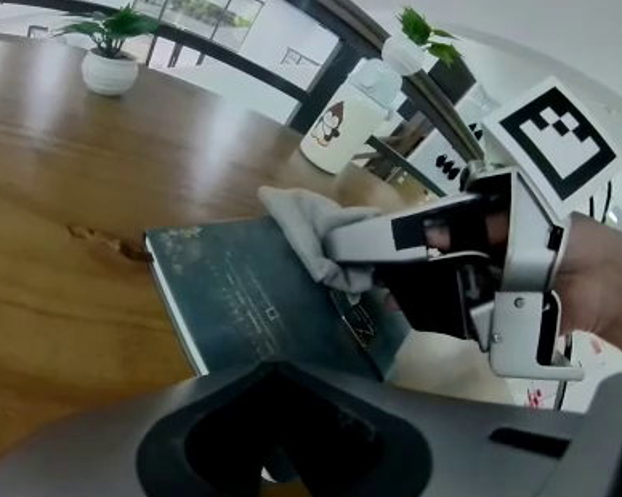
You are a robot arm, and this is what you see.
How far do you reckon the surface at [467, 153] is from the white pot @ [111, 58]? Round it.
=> Approximately 100 cm.
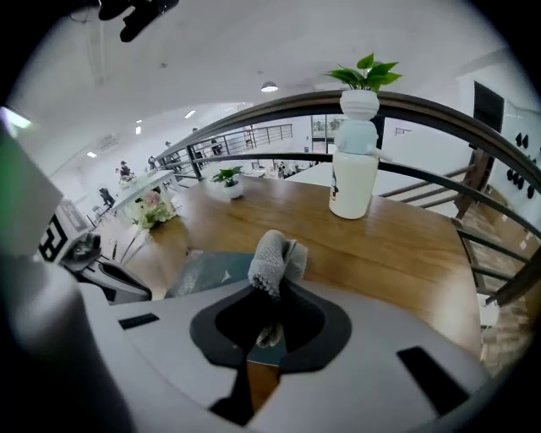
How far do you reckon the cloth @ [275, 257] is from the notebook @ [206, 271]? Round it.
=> Approximately 14 cm.
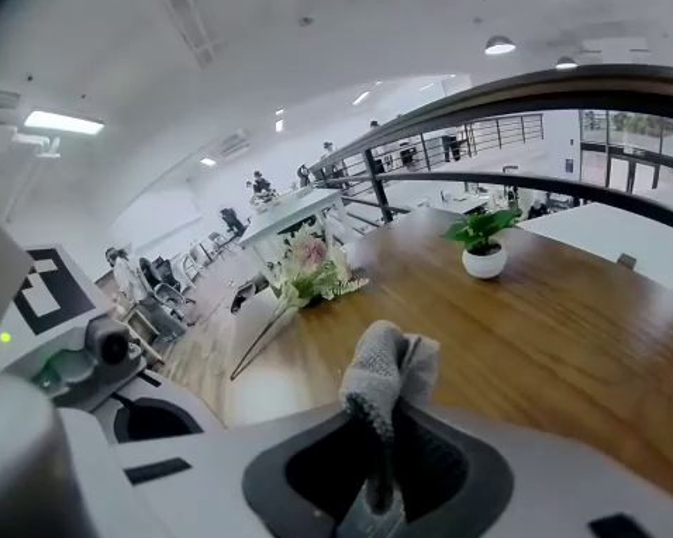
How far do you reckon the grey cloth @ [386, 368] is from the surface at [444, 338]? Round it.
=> Approximately 15 cm.
